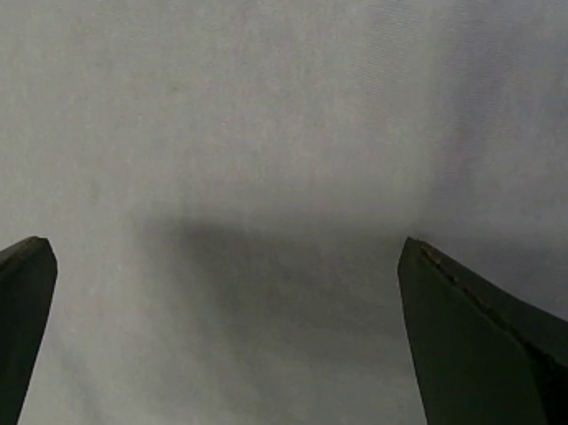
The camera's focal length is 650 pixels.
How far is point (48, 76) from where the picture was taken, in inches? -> 7 inches from the camera.
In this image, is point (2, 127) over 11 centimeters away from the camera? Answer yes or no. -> Yes
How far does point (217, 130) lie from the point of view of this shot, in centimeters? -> I'd estimate 17 centimeters.
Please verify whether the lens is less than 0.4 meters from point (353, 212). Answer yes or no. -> Yes
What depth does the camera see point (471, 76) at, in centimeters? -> I'd estimate 15 centimeters.
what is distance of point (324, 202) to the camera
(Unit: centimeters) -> 17 centimeters from the camera.
